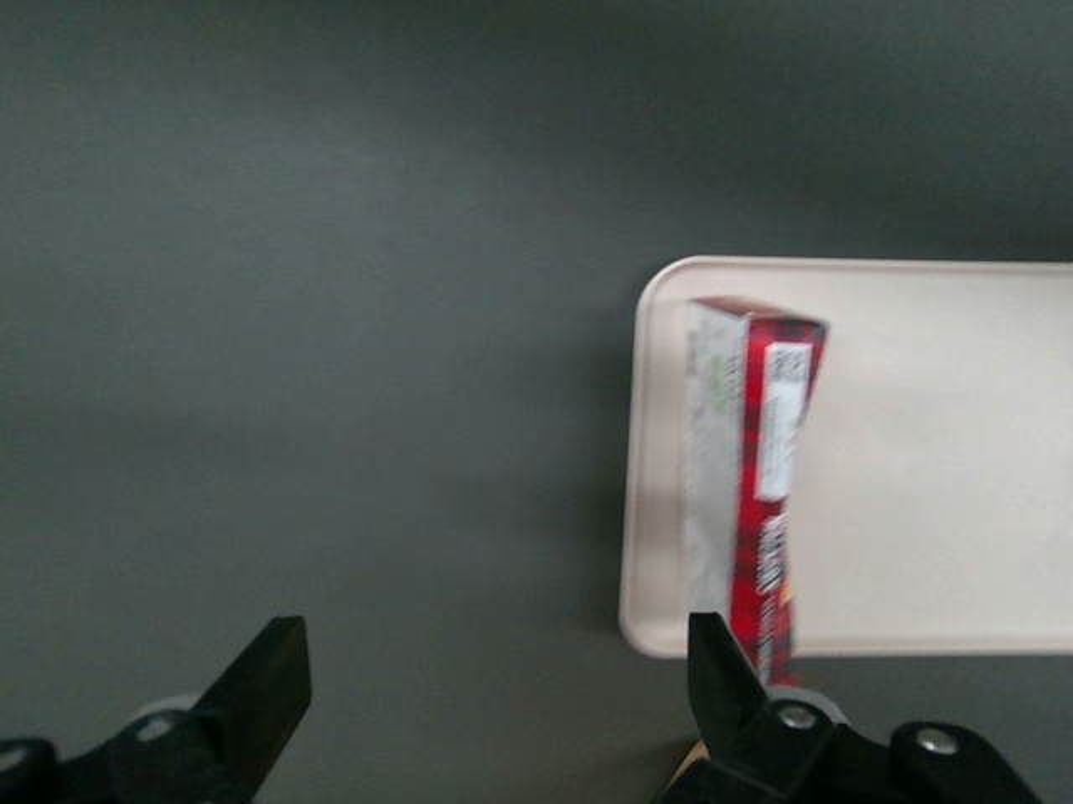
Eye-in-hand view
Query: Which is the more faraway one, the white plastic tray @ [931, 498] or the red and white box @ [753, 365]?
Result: the white plastic tray
